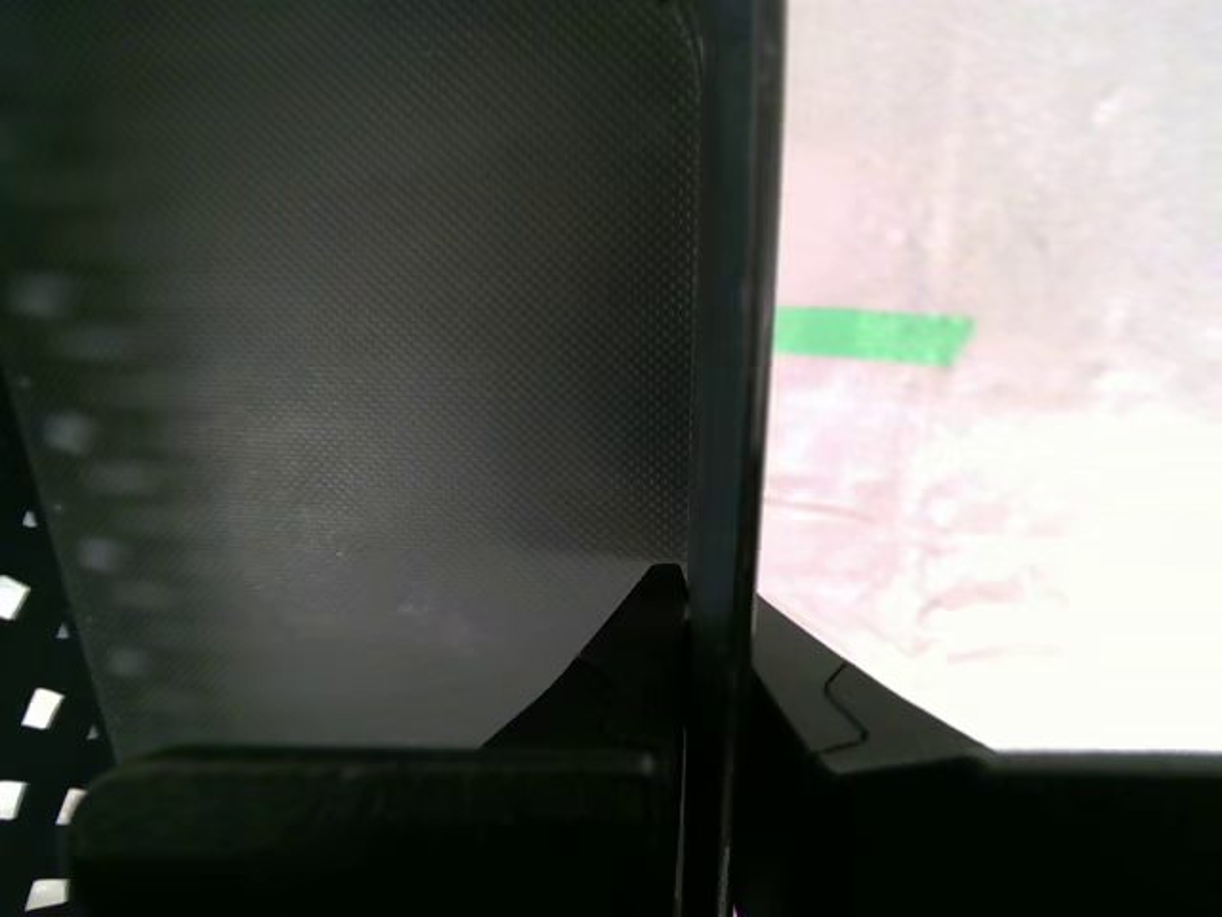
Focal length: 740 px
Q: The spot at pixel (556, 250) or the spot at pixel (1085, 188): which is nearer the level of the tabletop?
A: spot at pixel (1085, 188)
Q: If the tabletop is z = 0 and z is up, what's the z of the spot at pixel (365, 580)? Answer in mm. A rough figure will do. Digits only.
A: 181
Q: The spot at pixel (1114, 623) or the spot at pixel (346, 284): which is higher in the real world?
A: spot at pixel (346, 284)
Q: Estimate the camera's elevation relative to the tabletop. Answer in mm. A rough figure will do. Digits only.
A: 313
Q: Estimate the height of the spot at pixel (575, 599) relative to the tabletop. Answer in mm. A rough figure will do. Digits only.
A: 181
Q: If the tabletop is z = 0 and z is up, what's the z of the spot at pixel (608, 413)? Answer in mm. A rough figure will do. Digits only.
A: 185
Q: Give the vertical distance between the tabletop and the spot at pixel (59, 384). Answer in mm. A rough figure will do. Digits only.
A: 190
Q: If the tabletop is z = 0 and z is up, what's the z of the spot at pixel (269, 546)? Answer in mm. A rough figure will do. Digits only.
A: 183
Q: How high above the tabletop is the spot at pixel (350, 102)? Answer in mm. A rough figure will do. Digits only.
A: 193
